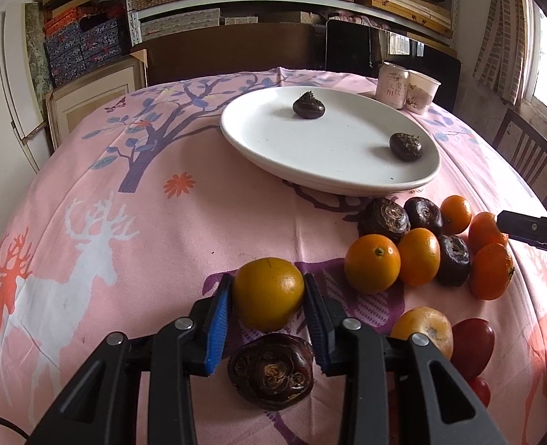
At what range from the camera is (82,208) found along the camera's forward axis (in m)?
0.180

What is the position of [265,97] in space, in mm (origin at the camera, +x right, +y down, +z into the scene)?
(-10, -176, 295)

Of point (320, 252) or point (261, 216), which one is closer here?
point (320, 252)

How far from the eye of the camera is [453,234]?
16.3 centimetres

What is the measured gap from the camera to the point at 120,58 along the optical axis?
70.2cm

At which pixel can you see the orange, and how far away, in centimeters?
(267, 294), 9.7 centimeters

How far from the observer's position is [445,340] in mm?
88

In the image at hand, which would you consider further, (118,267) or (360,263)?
(118,267)

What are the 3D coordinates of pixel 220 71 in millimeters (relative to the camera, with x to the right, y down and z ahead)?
(-247, -714, 915)

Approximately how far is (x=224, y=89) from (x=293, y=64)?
775 mm

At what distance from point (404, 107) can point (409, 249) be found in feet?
1.360

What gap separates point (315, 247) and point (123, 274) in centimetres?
14.3

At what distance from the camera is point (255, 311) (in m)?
0.097

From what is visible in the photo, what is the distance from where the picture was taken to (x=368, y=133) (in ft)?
0.906

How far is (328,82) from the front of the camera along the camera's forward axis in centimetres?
44.9

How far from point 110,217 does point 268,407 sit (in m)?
0.197

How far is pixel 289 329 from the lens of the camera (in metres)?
0.126

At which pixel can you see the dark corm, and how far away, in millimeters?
[271, 375], 91 millimeters

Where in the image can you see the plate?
[254, 141]

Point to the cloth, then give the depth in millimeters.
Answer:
[149, 239], 164 millimeters

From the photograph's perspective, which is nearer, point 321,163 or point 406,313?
point 406,313
